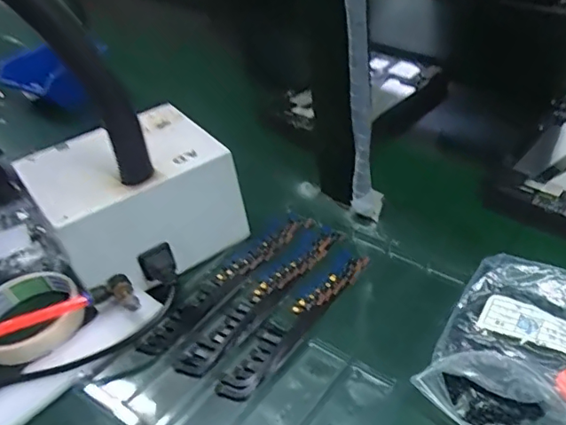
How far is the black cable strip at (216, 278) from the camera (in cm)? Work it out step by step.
Endpoints: (139, 352), (299, 216)
Actual span ~ 19.5 cm
Span in pixels = sqrt((299 - 139)**2 + (352 - 216)**2) = 210 px
Focal length ~ 540 px
Depth = focal length * actual span / span in pixels = 540 * 19.5 / 210 = 50.1 cm
